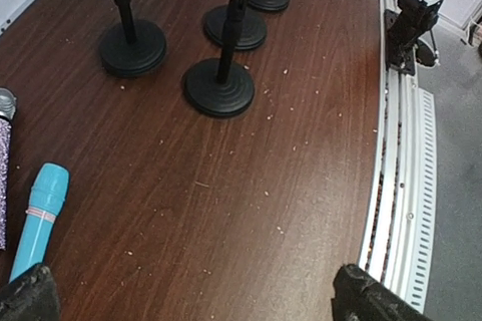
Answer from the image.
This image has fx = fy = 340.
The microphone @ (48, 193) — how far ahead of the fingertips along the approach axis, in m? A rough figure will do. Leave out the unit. 0.24
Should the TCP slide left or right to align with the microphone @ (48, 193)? left
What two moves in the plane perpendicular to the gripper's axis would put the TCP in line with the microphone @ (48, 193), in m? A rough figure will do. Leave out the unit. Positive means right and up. -0.18, -0.16
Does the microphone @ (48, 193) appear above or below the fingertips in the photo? above
